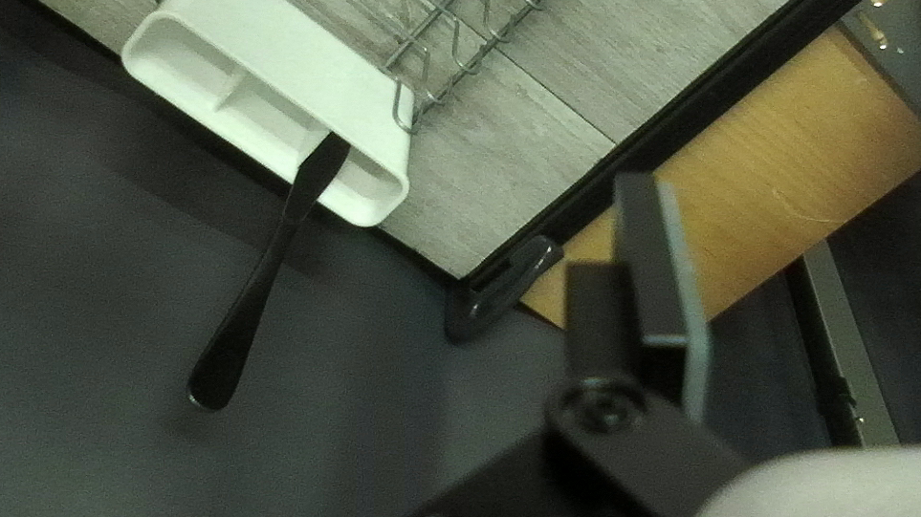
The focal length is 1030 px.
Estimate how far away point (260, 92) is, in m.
0.529
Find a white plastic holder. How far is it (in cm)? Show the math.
Pixel: (230, 51)
Endpoints: (160, 3), (406, 175)
Span in pixels = √((406 - 160)² + (175 - 3)²) = 300 px
Physical span ≈ 14.8 cm
Depth = focal length × physical span / span in pixels = 1030 × 14.8 / 300 = 50.8 cm
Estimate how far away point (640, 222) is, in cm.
13.0
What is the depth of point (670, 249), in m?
0.126
